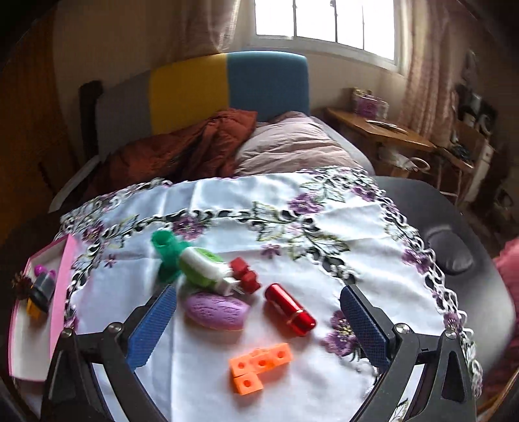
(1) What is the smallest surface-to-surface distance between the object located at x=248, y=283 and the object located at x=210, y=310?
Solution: 1.8 cm
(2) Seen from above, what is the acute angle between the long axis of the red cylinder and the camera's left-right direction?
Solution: 53°
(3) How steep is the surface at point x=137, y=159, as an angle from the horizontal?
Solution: 8°
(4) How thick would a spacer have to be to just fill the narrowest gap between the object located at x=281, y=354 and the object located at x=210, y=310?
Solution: 3.8 cm
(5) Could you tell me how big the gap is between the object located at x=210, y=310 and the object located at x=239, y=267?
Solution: 2.6 cm
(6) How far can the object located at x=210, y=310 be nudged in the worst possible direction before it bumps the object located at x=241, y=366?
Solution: 3.1 cm
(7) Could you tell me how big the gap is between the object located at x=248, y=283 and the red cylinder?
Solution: 1.0 cm
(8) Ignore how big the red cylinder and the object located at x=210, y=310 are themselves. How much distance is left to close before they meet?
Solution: 2.3 cm
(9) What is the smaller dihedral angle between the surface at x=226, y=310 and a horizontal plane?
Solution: 7°
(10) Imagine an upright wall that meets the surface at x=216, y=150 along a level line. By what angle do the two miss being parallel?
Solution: 45°
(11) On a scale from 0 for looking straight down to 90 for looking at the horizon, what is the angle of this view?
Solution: 50°
